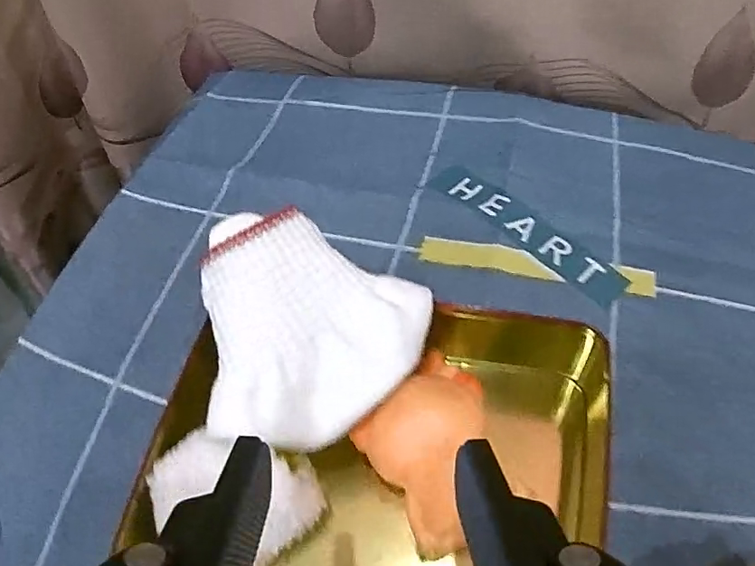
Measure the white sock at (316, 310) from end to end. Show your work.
True size ≈ 8.7 cm
Opposite edges: (316, 227), (316, 449)
Size in pixels = 449 - 227 = 222 px
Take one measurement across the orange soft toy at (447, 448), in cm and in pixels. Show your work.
True size ≈ 4.4 cm
Opposite edges: (389, 484), (485, 426)
Size in pixels = √((485 - 389)² + (484 - 426)²) = 112 px
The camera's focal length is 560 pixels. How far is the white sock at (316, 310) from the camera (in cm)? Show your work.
Distance from the camera = focal length · true size / size in pixels = 560 · 8.7 / 222 = 21.9 cm
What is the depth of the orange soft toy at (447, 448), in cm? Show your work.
Distance from the camera = focal length · true size / size in pixels = 560 · 4.4 / 112 = 22.0 cm
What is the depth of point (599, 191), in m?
0.327
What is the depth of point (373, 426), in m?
0.216
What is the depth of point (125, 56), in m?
0.421
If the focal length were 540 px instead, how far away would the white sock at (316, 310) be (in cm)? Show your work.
Distance from the camera = focal length · true size / size in pixels = 540 · 8.7 / 222 = 21.2 cm
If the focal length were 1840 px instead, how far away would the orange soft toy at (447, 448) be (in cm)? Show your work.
Distance from the camera = focal length · true size / size in pixels = 1840 · 4.4 / 112 = 72.3 cm
